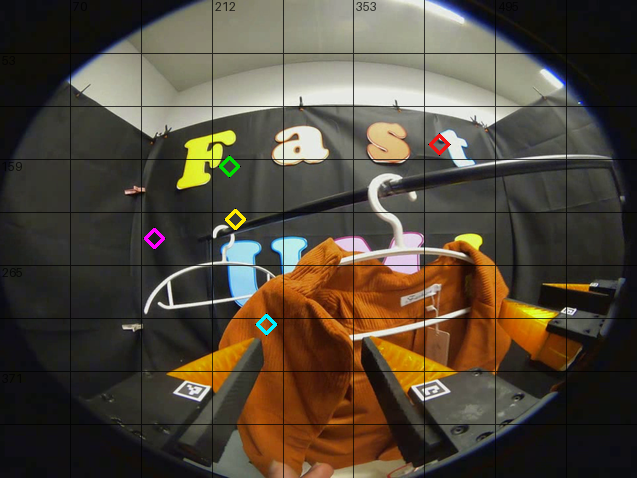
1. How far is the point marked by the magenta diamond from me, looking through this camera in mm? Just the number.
734
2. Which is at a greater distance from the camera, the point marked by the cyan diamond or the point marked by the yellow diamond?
point marked by the yellow diamond
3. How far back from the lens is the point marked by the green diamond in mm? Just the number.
820
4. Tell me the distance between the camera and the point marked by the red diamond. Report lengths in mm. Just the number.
779
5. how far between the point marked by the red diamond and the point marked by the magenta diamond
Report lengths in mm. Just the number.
1383
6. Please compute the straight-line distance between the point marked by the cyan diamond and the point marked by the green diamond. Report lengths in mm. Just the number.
852
